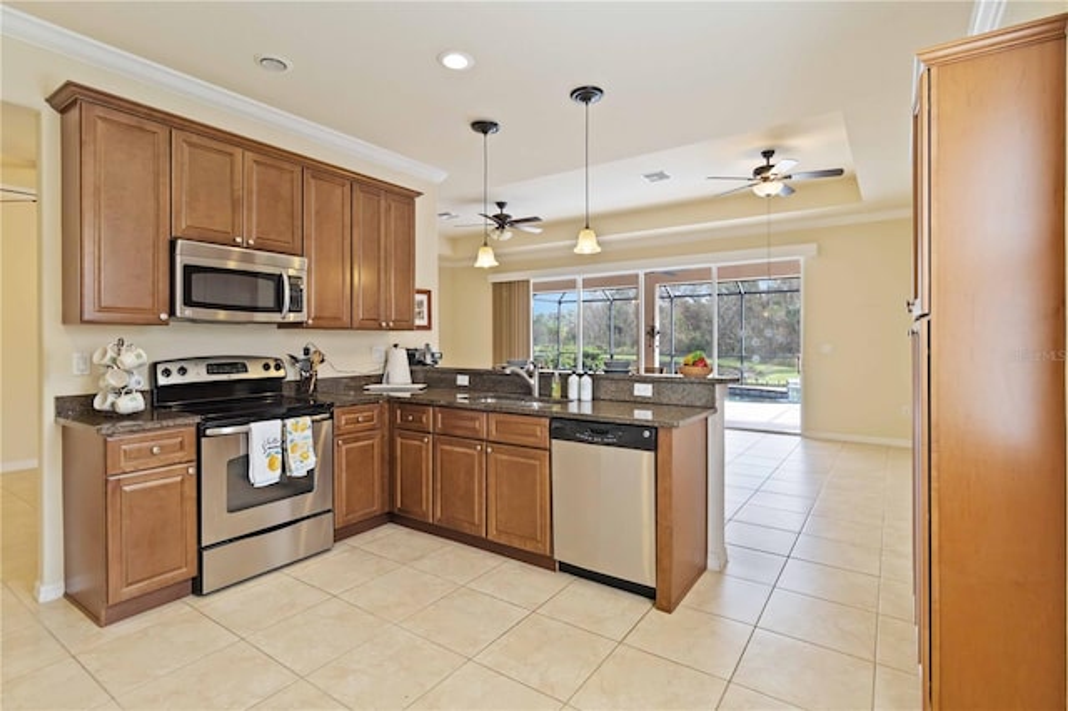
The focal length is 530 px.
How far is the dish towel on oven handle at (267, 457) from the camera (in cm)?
279.9
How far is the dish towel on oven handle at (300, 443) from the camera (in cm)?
295.7
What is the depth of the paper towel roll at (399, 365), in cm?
421.5
